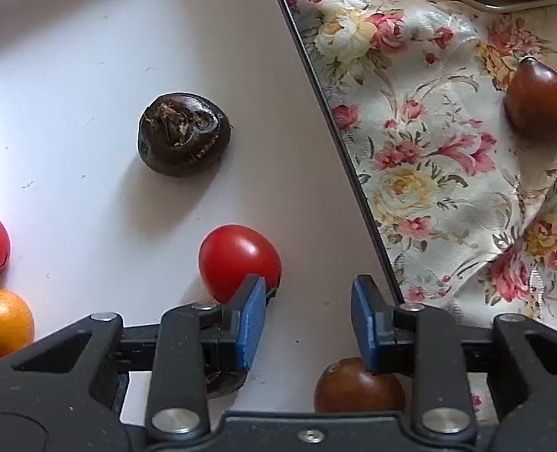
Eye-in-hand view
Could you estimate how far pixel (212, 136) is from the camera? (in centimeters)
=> 20.6 centimeters
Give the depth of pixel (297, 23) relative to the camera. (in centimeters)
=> 22.0 centimeters
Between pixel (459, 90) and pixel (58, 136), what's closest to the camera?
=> Pixel (459, 90)
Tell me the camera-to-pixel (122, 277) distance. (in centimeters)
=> 21.5 centimeters
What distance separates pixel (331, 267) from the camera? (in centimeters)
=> 20.2 centimeters
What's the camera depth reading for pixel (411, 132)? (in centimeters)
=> 20.4 centimeters
